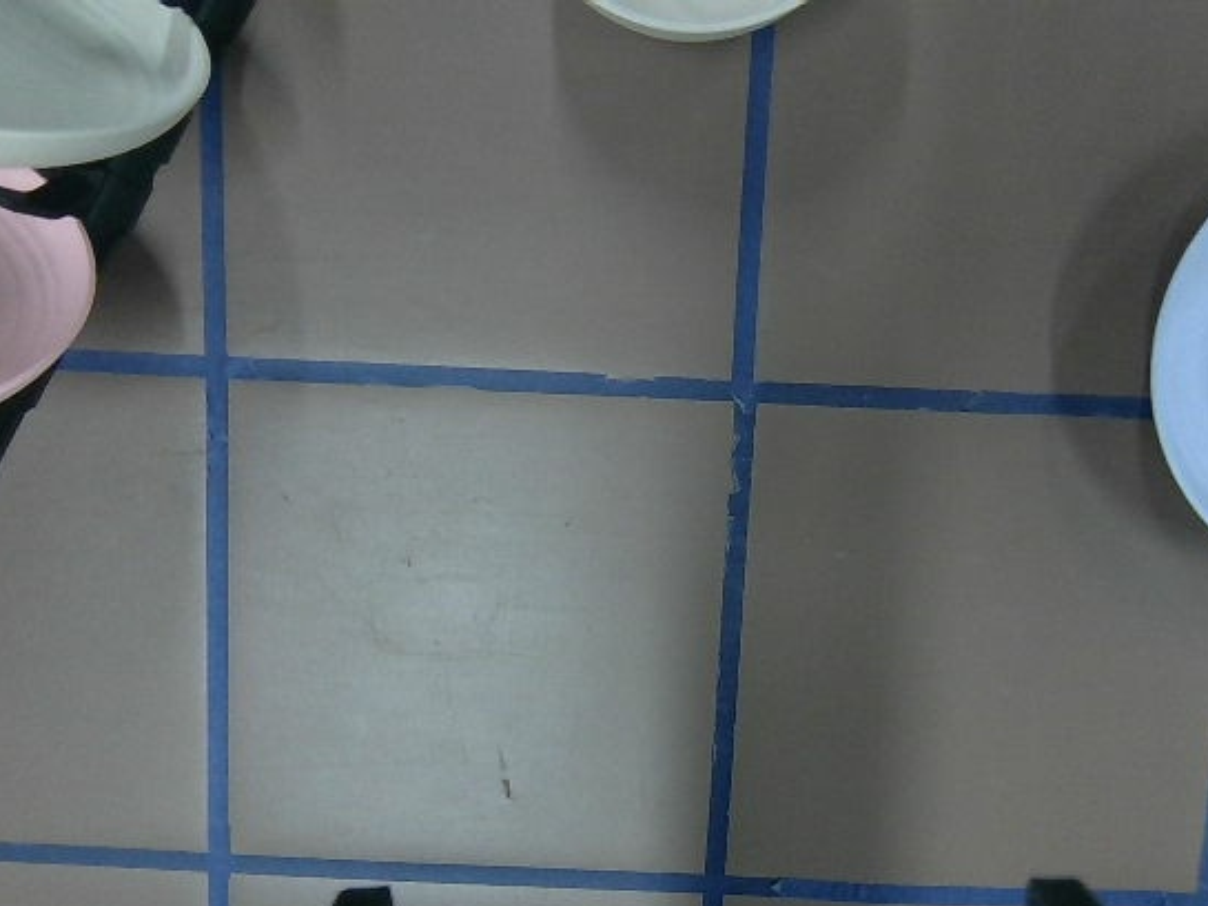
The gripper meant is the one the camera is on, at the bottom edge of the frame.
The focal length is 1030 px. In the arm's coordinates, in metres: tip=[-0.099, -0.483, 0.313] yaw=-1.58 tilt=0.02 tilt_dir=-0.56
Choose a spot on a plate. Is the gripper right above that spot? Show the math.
Plate: at (1, 278)
Spot straight below the gripper: (651, 589)
Gap right in the image: about -0.266 m
Gap up in the image: about 0.141 m
Image right, in the arm's axes = (cos(yaw), sin(yaw)) = (cos(-1.58), sin(-1.58)) = (-0.009, -1.000)
Image up, in the arm's axes = (-sin(yaw), cos(yaw)) = (1.000, -0.009)
Move = gap right * image right + gap up * image up = -0.266 * (-0.009, -1.000) + 0.141 * (1.000, -0.009) = (0.143, 0.265) m
New position = tip + move = (-0.099, -0.483) + (0.143, 0.265) = (0.044, -0.218) m
Distance to move = sqrt(0.143^2 + 0.265^2) = 0.301 m
Lined up (within 0.02 m)? 0.301 >= 0.02, so no
